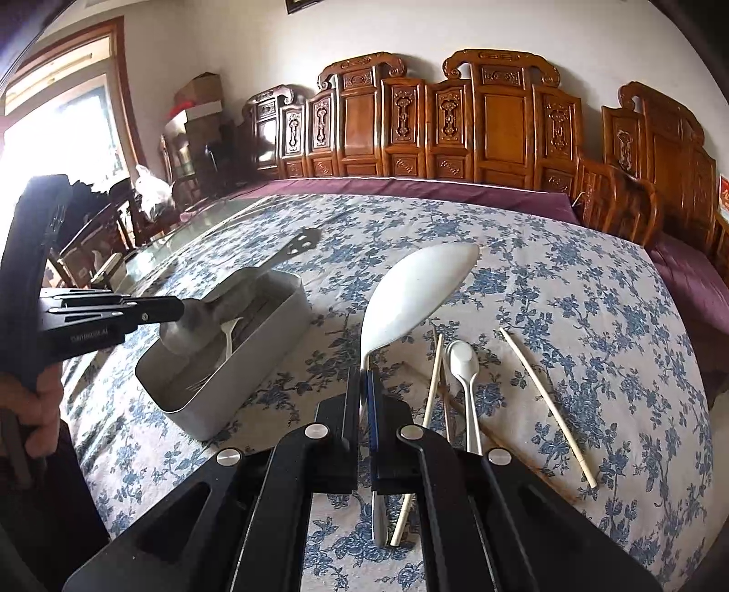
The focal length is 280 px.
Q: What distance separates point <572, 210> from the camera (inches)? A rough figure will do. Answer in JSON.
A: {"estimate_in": 29}
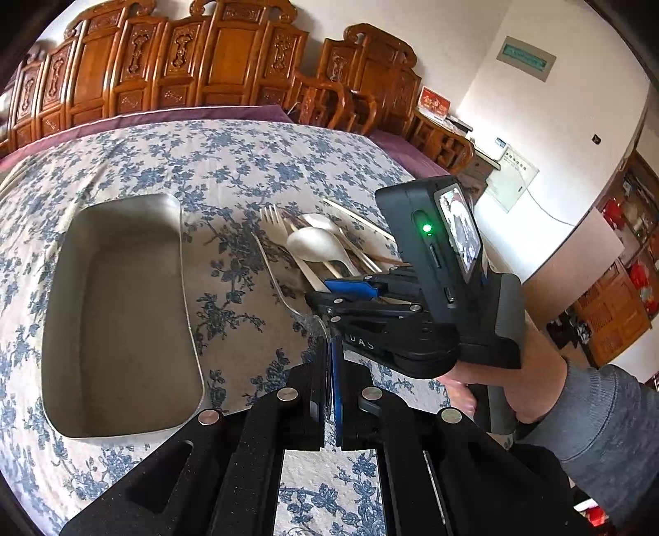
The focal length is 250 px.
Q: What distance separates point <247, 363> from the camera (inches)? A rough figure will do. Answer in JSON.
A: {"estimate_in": 7}
